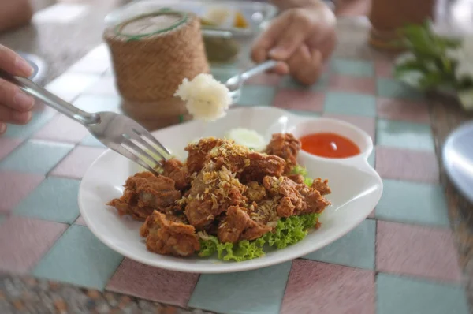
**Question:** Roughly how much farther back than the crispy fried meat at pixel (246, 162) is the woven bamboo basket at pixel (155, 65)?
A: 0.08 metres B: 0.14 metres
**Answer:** B

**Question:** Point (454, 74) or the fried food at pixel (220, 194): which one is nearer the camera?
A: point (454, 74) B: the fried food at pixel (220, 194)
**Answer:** B

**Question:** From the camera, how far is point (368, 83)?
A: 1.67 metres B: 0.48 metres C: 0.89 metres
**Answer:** C

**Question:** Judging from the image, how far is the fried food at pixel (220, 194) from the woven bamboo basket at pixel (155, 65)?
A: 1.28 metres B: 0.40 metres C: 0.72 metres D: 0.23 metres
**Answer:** D

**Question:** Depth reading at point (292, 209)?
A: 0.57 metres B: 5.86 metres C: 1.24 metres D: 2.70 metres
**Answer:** A

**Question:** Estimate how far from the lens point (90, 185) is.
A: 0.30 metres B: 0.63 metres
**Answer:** B

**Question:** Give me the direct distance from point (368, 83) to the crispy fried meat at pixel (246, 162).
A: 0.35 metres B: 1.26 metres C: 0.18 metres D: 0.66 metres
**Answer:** A

